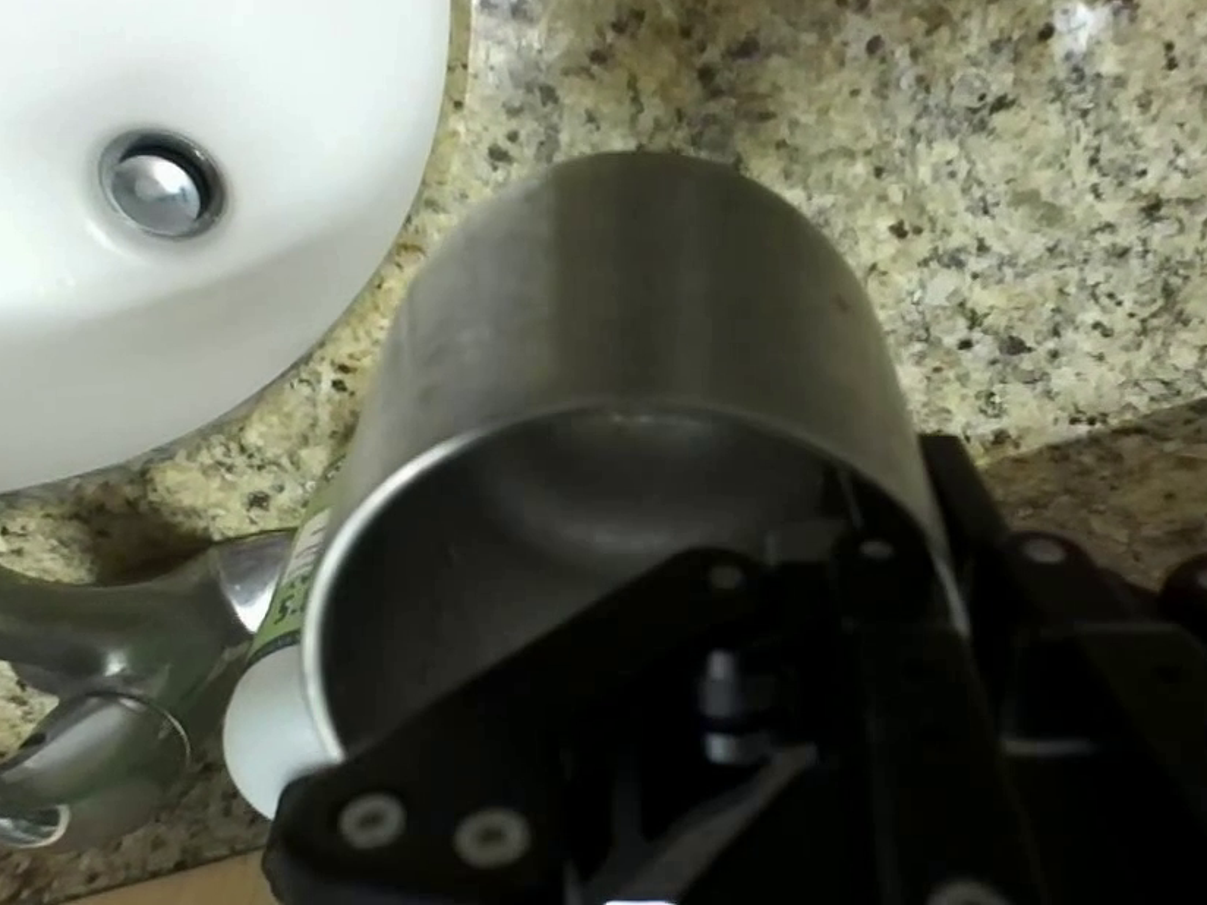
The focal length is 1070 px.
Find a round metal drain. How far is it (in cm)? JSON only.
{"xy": [161, 185], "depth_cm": 33.0}
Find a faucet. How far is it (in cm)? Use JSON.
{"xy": [135, 646], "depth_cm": 35.1}
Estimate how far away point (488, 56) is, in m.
0.30
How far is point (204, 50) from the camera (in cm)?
30.8
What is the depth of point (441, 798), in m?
0.09
